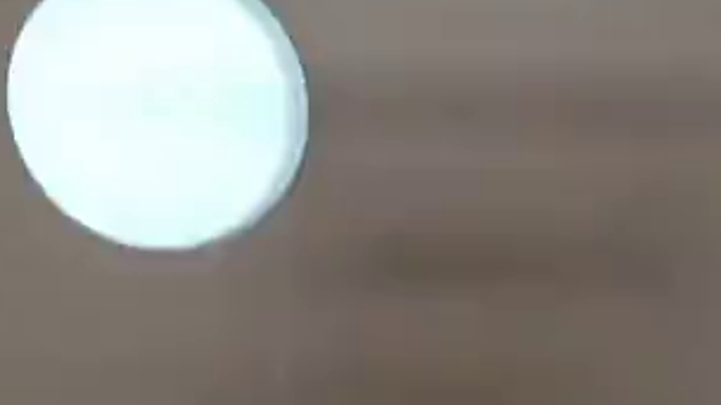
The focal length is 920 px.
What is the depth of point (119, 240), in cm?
56.4
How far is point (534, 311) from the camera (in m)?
0.598
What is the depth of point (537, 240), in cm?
58.3
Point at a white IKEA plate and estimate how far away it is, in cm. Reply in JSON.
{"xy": [155, 100], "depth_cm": 53.5}
